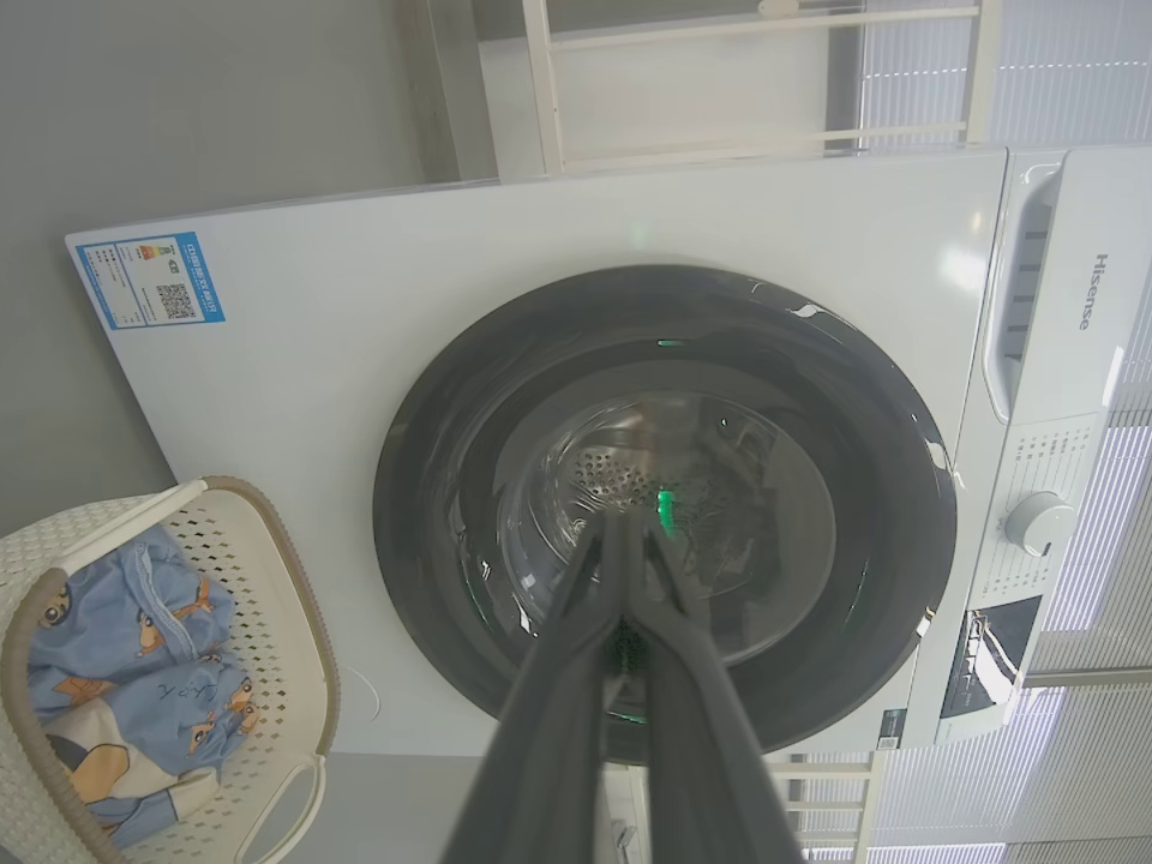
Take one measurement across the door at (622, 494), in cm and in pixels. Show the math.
True size ≈ 44.2 cm
Endpoints: (377, 467), (953, 531)
Apparent size = sqrt((953 - 377)^2 + (531 - 467)^2) = 580 px
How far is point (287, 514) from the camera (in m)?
0.519
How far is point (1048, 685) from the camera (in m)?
1.605
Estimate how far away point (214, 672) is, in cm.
46.7
